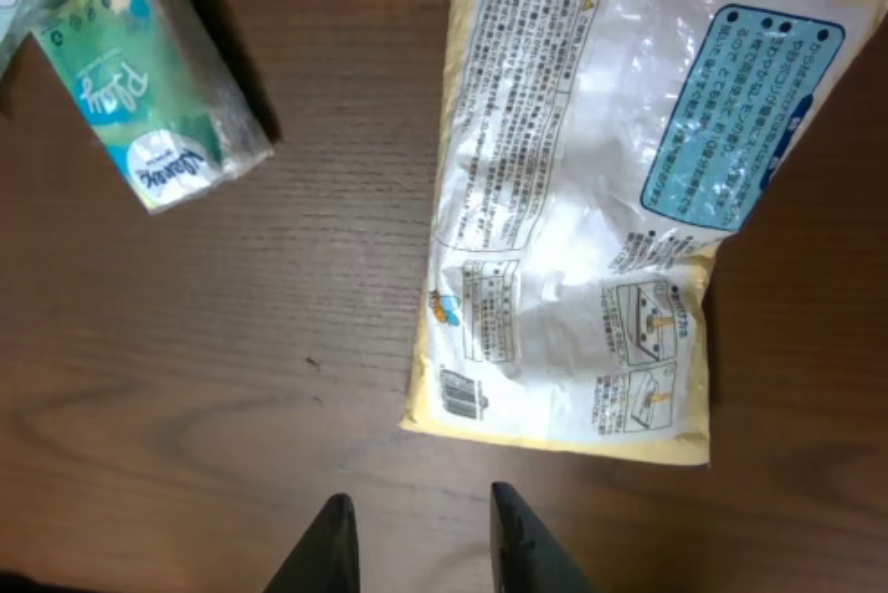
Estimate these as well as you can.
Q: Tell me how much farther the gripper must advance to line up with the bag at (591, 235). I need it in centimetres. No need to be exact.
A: 11 centimetres
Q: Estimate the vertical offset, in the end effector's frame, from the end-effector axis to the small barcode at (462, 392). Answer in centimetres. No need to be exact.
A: 5 centimetres down
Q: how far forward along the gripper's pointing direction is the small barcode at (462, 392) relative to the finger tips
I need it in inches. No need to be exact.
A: 5 inches
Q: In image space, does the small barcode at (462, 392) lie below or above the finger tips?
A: Above
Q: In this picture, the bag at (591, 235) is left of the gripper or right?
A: Right
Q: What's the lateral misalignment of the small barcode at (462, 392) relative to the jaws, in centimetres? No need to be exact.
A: 2 centimetres right
